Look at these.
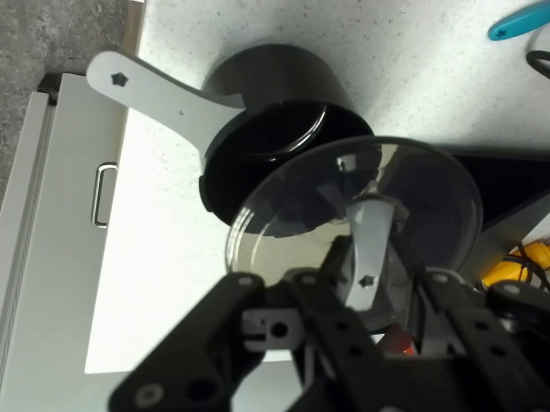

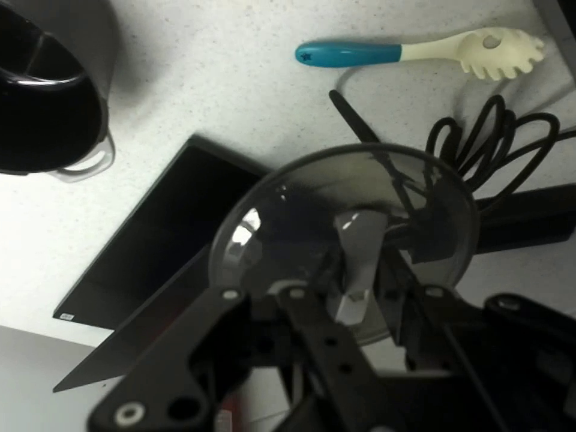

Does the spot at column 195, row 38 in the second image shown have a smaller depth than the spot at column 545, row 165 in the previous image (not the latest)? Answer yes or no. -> Yes
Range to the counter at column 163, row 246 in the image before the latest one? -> 406 mm
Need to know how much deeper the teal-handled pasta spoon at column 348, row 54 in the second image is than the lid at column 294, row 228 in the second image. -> 135 mm
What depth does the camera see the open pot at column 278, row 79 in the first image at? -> 237 mm
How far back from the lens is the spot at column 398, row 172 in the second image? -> 162 mm
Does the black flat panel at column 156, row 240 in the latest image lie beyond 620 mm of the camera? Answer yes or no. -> No
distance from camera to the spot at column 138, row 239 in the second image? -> 446 mm
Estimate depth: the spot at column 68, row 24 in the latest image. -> 219 mm
